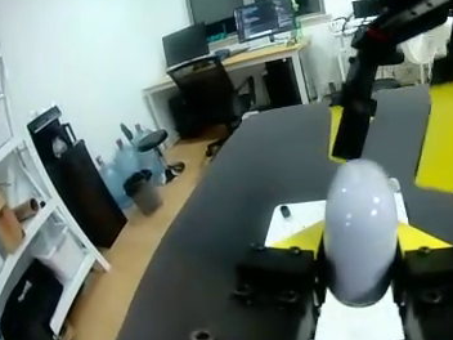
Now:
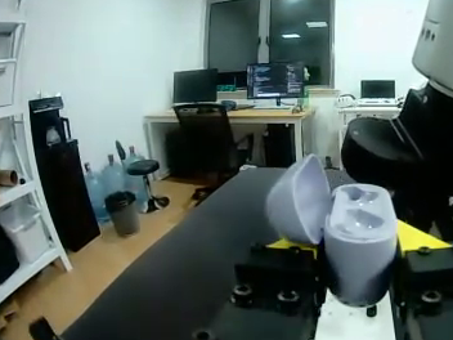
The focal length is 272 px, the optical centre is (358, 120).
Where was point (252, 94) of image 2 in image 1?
[244, 37]
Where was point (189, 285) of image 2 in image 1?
[212, 258]
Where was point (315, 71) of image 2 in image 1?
[303, 0]
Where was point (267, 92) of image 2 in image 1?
[258, 31]
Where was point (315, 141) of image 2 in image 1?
[316, 69]
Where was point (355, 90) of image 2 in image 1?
[348, 12]
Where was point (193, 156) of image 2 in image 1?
[197, 115]
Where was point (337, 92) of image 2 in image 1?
[329, 16]
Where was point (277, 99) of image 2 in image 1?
[270, 36]
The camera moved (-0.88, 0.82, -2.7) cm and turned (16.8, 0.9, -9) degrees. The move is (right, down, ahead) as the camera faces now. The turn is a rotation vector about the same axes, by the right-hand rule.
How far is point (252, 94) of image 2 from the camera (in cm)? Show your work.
Match in image 1: (244, 37)
Lens distortion: too large to triangulate
Depth ≈ 253.1 cm
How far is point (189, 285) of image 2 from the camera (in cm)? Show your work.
Match in image 1: (212, 258)
Lens distortion: too large to triangulate
Depth ≈ 22.7 cm
